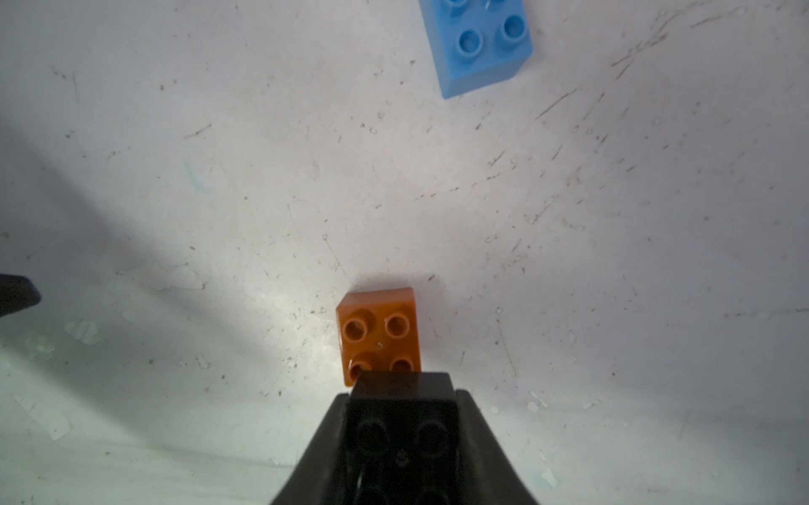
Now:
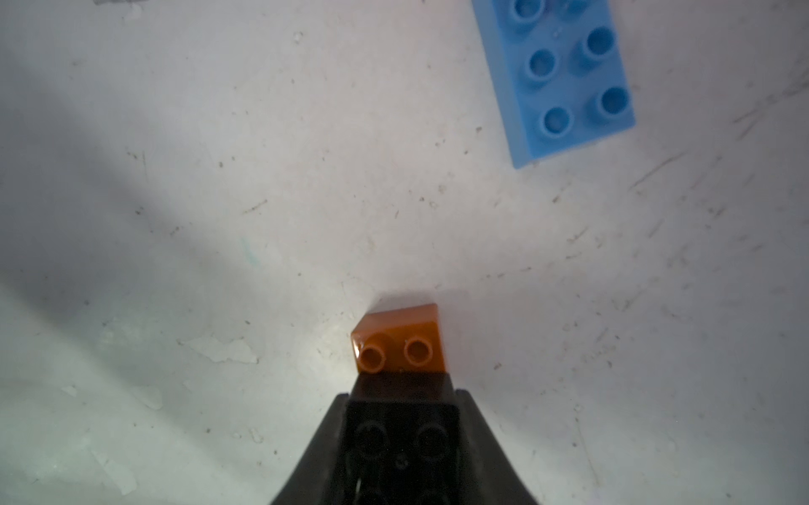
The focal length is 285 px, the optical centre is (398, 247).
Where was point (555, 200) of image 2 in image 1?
[477, 127]
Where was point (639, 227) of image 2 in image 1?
[544, 151]
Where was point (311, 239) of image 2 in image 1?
[257, 162]
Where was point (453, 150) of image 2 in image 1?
[389, 80]
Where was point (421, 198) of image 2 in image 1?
[361, 124]
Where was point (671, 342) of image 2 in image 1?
[570, 250]
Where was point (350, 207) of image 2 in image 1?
[295, 131]
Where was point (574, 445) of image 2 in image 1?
[497, 344]
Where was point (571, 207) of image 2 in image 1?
[490, 133]
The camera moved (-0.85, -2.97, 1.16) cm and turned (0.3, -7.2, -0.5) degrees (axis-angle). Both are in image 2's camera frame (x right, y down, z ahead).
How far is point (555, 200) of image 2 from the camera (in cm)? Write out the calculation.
In image 1: (477, 127)
Lens distortion: small
With the camera's turn undone = (477, 127) rotated by (-0.3, 7.2, 0.5) degrees = (518, 124)
Parallax in y = 124 - 200 = -76 px
Pixels from centre = 124 - 247 = -123 px
Depth = (focal length · move down - pixels from centre · move ahead) / parallax = (285 · (-2.97) - (-123) · 1.16) / (-76) = (-846.45 - (-142.68)) / (-76) = -703.77 / (-76) = 9.3 cm
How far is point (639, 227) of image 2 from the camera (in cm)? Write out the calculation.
In image 1: (544, 151)
Lens distortion: small
With the camera's turn undone = (544, 151) rotated by (-0.3, 7.2, 0.5) degrees = (593, 147)
Parallax in y = 147 - 227 = -80 px
Pixels from centre = 147 - 247 = -100 px
Depth = (focal length · move down - pixels from centre · move ahead) / parallax = (285 · (-2.97) - (-100) · 1.16) / (-80) = (-846.45 - (-116)) / (-80) = -730.45 / (-80) = 9.1 cm
